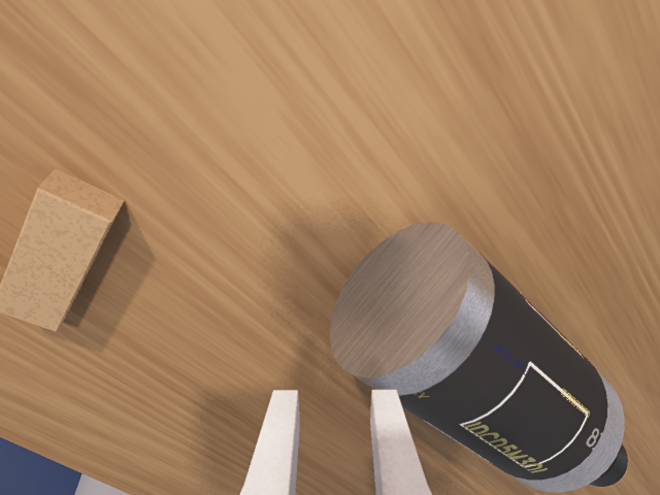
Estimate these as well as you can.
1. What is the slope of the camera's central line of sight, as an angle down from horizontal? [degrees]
55 degrees
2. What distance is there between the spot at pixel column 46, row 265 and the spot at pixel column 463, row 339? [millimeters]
156 mm
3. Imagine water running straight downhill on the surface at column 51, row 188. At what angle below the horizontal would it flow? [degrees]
89 degrees
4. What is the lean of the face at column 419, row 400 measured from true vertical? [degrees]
67 degrees
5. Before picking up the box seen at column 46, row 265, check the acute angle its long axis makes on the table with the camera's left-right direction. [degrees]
56 degrees
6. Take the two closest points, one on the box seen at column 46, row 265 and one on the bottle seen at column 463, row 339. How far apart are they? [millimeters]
94 mm
